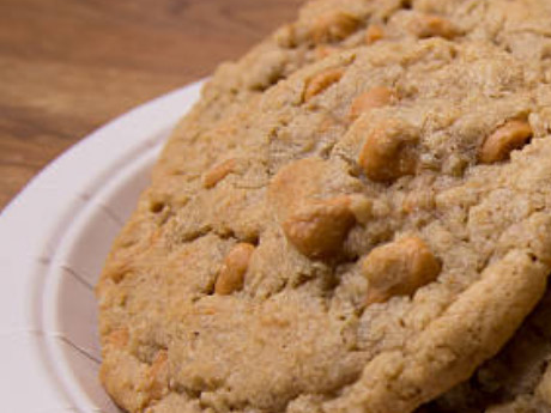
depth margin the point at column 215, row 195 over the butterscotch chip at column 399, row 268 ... 1.4 inches
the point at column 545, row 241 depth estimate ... 8.5 inches
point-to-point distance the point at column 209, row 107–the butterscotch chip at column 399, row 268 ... 3.2 inches
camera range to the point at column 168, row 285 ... 9.8 inches
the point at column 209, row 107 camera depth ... 11.2 inches
